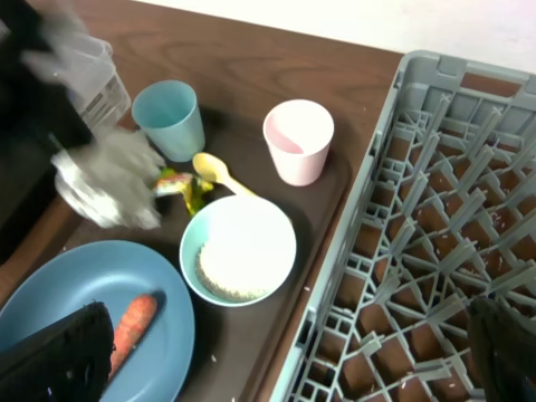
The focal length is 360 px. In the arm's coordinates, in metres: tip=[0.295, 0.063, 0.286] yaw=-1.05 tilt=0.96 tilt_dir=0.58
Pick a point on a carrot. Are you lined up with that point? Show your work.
Carrot: pixel (141, 312)
Spot straight below the gripper: (307, 387)
Error right in the picture ≈ -0.167 m
Error up in the picture ≈ 0.066 m
Picture right, in the arm's axes = (cos(yaw), sin(yaw)) = (cos(-1.05), sin(-1.05)) = (0.498, -0.867)
Picture up, in the arm's axes = (-sin(yaw), cos(yaw)) = (0.867, 0.498)
Move = error right × picture right + error up × picture up = -0.167 × (0.498, -0.867) + 0.066 × (0.867, 0.498) = (-0.026, 0.178) m
Goal = tip + move = (0.295, 0.063) + (-0.026, 0.178) = (0.269, 0.241) m
Distance to move = √((-0.026)² + 0.178²) = 0.180 m
Lined up (within 0.02 m)? 0.180 ≥ 0.02, so no
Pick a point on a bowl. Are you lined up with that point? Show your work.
Bowl: pixel (239, 233)
Spot straight below the gripper: (307, 387)
Error right in the picture ≈ -0.075 m
Error up in the picture ≈ 0.157 m
Picture right, in the arm's axes = (cos(yaw), sin(yaw)) = (cos(-1.05), sin(-1.05)) = (0.498, -0.867)
Picture up, in the arm's axes = (-sin(yaw), cos(yaw)) = (0.867, 0.498)
Move = error right × picture right + error up × picture up = -0.075 × (0.498, -0.867) + 0.157 × (0.867, 0.498) = (0.099, 0.143) m
Goal = tip + move = (0.295, 0.063) + (0.099, 0.143) = (0.394, 0.206) m
Distance to move = √(0.099² + 0.143²) = 0.174 m
Lined up (within 0.02 m)? 0.174 ≥ 0.02, so no
